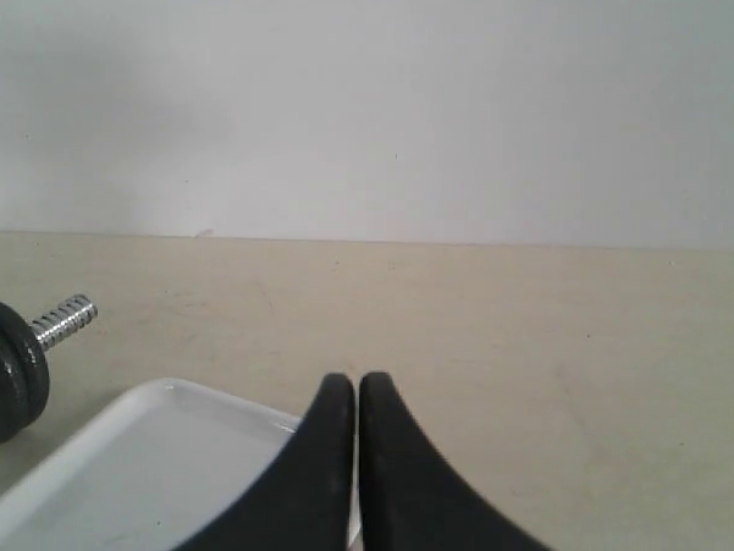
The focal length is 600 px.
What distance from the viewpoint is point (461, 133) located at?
59.7 centimetres

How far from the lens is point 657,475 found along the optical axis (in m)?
0.379

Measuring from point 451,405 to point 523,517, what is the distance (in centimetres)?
9.9

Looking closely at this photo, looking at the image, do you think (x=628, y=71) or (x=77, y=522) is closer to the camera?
(x=77, y=522)

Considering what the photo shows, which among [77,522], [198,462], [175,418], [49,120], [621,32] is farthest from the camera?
[49,120]

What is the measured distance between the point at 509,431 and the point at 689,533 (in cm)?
11.4

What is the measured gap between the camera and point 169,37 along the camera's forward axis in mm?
574

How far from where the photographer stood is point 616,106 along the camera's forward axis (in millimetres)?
571

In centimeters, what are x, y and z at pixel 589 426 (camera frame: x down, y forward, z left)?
(10.3, 41.7, -15.1)

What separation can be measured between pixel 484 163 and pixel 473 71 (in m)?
0.093

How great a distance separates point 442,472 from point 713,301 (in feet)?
1.873

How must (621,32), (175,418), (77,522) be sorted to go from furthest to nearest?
(621,32), (175,418), (77,522)

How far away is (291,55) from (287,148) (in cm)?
9.3

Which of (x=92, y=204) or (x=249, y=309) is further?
(x=92, y=204)

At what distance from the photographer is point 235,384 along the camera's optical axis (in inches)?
17.95

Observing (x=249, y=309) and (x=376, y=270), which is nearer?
(x=249, y=309)

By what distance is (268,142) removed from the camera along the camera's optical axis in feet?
2.033

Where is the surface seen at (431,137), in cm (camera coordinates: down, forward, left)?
(-13.9, 60.1, -6.5)

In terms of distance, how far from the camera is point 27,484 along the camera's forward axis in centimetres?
36.4

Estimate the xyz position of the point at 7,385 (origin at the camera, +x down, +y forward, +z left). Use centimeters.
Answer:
(6.7, 37.4, 22.0)

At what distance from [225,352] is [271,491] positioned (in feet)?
1.409

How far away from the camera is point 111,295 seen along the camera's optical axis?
0.571 metres

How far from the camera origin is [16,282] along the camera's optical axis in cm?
59.3
